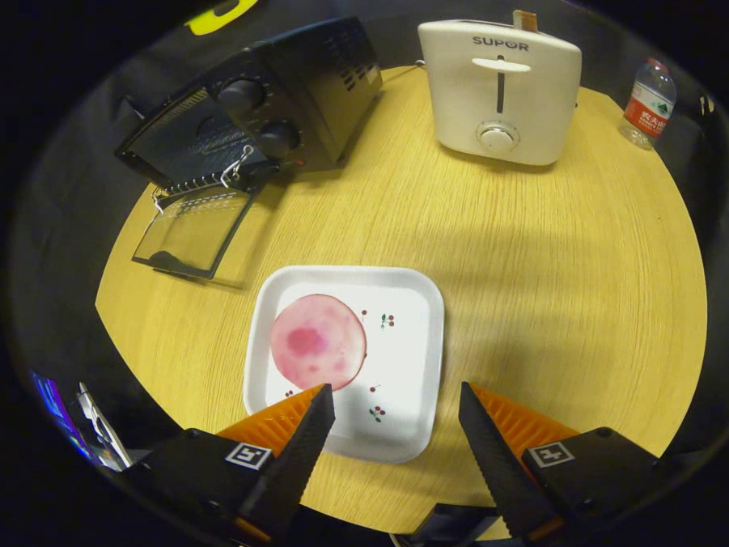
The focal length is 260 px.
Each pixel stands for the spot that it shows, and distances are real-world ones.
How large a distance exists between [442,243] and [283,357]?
0.16 meters

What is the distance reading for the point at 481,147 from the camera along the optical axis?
20.0cm

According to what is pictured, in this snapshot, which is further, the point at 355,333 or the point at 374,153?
the point at 374,153

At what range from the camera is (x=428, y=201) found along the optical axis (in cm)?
21.5

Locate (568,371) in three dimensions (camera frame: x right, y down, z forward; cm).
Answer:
(13.1, 7.4, 12.0)

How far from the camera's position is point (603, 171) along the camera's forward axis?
0.555ft

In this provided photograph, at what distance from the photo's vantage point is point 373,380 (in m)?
0.17

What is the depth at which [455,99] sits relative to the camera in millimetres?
168

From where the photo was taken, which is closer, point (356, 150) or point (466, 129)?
point (466, 129)

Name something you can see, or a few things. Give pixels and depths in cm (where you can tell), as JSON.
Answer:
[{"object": "red label", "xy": [650, 104]}, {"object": "round light-wood table", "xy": [524, 253], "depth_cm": 16.8}, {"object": "white pop-up toaster", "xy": [499, 89]}]

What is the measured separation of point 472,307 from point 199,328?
0.29 m

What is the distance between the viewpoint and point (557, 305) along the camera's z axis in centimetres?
14.3

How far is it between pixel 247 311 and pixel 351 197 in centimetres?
16.3

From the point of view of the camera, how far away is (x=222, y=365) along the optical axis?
0.719 feet

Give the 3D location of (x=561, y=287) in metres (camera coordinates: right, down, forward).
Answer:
(0.139, 0.010, 0.147)

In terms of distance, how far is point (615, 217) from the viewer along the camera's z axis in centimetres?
14.8

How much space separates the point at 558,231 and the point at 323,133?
0.750 ft

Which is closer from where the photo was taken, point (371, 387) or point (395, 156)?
point (371, 387)
